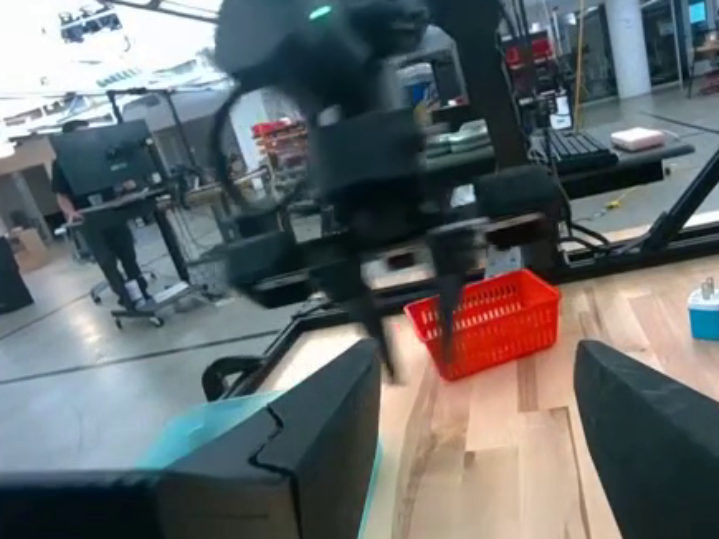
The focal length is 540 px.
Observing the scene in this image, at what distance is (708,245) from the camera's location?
63.3 cm

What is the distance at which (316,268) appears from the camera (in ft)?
1.03

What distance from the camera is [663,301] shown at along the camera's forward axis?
22.30 inches

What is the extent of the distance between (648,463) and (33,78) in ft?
17.59

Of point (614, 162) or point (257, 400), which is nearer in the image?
point (257, 400)

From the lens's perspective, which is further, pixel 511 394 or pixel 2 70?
pixel 2 70

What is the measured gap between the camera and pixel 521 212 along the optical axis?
29.0 centimetres

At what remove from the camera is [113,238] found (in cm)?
391.1

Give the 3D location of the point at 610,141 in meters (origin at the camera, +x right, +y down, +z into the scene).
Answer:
(0.524, -0.268, 1.057)

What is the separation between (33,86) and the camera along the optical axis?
14.928 ft

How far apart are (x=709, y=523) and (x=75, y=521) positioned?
0.07 m

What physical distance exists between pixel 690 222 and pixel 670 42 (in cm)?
436.7

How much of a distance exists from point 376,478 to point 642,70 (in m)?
4.74

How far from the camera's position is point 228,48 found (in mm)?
300

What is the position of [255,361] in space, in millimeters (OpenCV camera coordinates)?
(-130, 117, 704)

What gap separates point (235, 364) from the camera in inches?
27.74

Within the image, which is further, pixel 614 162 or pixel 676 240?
pixel 614 162

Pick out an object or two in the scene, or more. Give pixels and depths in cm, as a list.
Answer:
- pale cube (709, 311): 46.7 cm
